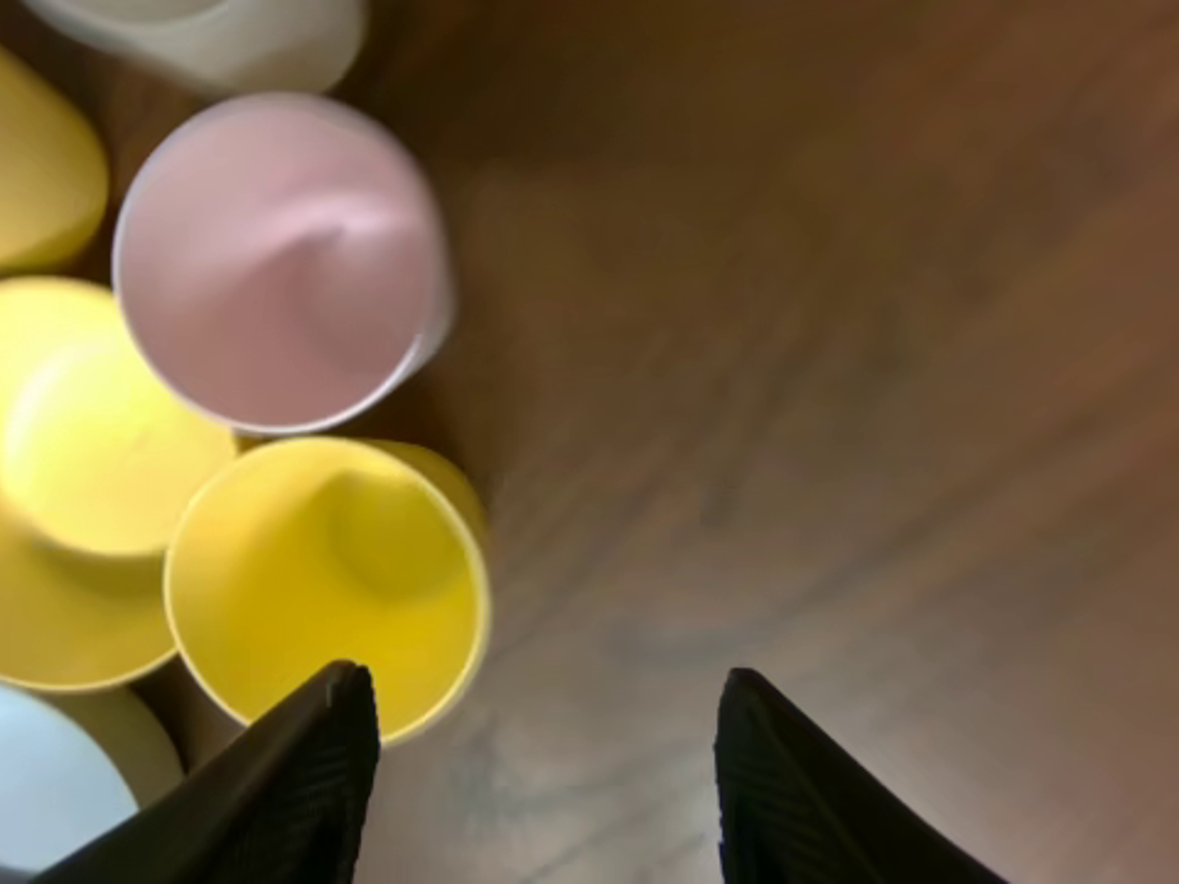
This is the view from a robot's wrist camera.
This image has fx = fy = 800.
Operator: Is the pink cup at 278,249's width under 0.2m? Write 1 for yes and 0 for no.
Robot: 1
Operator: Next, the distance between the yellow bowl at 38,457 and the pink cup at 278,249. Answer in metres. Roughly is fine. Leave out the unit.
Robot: 0.12
